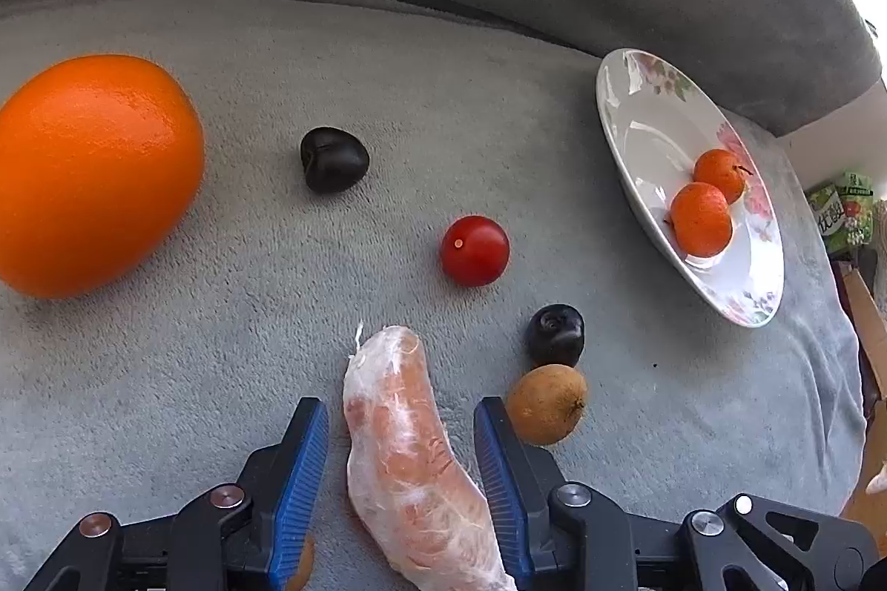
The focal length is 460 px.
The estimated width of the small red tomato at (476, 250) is 24 mm.
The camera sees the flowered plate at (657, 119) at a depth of 243 mm.
